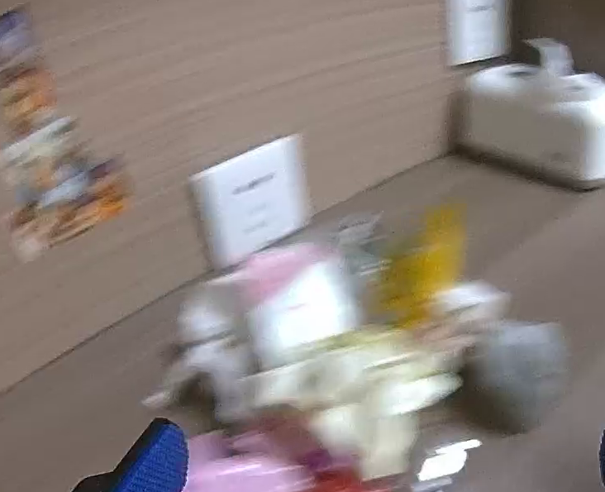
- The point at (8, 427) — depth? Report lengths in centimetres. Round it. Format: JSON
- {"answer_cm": 30}
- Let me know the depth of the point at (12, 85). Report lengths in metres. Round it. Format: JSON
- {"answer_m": 0.28}
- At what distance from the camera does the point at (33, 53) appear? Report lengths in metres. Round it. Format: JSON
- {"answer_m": 0.28}
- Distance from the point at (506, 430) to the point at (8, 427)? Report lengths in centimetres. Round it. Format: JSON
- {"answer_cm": 33}
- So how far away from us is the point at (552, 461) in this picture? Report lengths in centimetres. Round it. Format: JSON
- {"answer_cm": 22}
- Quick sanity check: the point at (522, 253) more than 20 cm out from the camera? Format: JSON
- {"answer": true}
